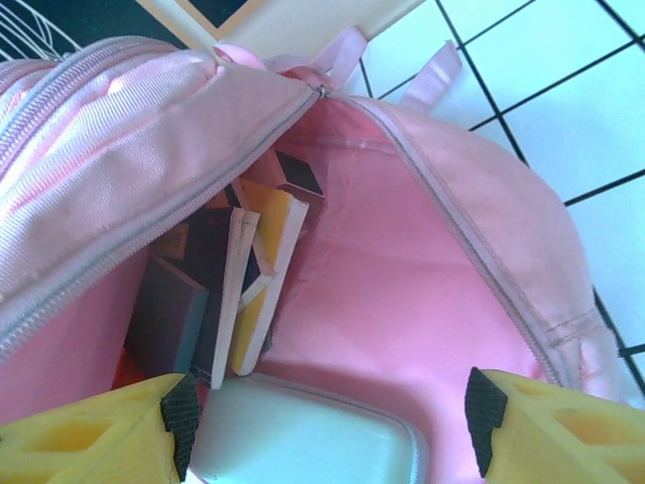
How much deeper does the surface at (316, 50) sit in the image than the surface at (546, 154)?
20.7 cm
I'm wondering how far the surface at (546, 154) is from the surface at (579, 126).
2.9 cm
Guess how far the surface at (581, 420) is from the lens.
6.9 cm
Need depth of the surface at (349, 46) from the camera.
48.5 cm
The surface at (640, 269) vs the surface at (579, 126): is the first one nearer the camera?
Yes
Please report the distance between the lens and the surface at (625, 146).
26.2 cm
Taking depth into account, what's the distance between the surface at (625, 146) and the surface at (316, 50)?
36.3 cm
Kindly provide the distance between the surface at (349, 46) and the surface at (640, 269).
39.3 cm
